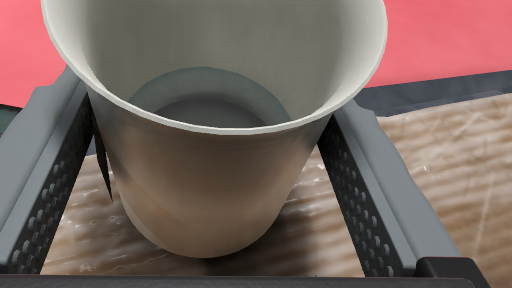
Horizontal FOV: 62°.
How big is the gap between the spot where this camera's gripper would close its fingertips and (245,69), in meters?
0.016

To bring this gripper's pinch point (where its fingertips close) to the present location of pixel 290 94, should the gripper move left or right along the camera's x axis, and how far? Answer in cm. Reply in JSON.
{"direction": "right", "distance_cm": 3.1}

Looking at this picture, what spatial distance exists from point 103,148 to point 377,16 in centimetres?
9.3

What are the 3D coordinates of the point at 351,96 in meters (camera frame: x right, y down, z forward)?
(0.020, -0.010, 0.090)

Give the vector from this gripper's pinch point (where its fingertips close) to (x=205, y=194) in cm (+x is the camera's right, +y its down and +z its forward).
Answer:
(0.4, 4.2, -5.0)

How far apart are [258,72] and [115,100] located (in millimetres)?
98

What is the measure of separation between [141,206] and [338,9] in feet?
0.282

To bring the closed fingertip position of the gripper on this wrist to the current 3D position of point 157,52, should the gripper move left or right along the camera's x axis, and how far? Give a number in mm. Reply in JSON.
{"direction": "left", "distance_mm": 19}

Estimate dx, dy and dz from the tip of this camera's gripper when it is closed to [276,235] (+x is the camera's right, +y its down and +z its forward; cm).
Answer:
(2.6, 6.9, 2.7)

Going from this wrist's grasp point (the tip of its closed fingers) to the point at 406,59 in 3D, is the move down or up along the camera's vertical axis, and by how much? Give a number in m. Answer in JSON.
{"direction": "up", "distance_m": 0.028}

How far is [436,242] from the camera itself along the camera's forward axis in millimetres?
90

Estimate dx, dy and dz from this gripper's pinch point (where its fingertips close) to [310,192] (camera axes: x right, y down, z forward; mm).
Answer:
(43, 52, 40)

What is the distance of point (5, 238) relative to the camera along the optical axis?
0.253 feet

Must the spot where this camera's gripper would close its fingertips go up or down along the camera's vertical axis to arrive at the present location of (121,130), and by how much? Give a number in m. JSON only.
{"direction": "down", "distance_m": 0.025}

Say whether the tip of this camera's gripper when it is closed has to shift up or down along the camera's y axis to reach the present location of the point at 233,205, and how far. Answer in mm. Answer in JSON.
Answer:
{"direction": "down", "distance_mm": 46}

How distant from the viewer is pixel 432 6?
1.041 ft

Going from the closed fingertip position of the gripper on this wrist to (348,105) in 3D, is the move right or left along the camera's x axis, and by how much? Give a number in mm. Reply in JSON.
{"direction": "right", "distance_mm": 47}

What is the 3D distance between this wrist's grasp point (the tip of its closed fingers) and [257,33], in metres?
0.023

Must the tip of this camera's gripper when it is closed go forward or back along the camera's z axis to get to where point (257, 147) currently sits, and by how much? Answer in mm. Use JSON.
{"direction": "back", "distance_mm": 69}

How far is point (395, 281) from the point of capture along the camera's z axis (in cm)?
6.7
